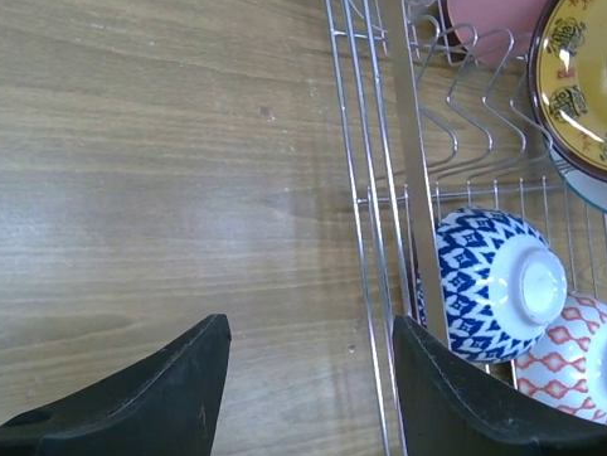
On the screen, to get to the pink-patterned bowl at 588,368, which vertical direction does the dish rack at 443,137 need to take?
down

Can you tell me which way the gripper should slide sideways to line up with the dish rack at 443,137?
right

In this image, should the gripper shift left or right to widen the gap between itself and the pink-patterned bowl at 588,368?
left

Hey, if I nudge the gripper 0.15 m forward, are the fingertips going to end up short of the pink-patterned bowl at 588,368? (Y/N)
N

